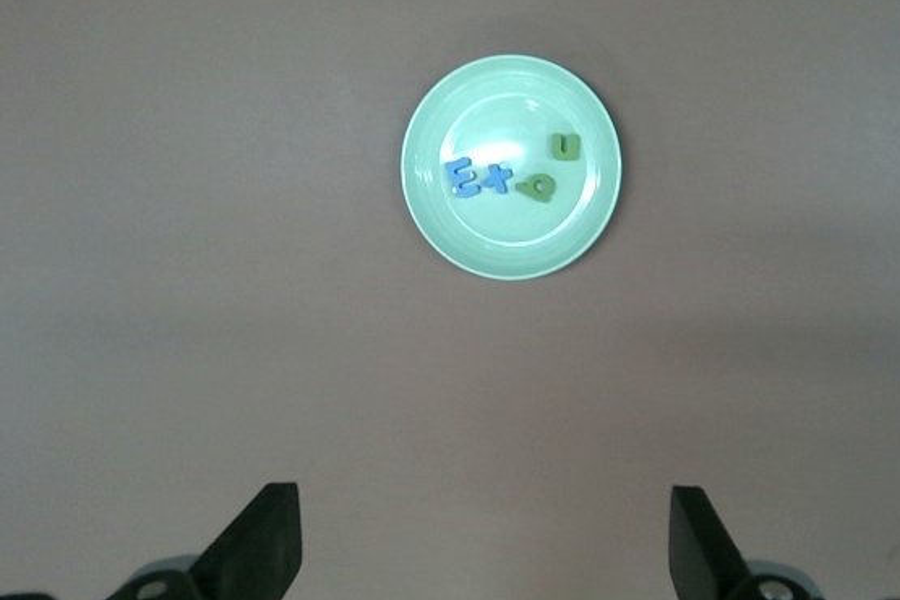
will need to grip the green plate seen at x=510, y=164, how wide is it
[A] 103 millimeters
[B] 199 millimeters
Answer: [B] 199 millimeters
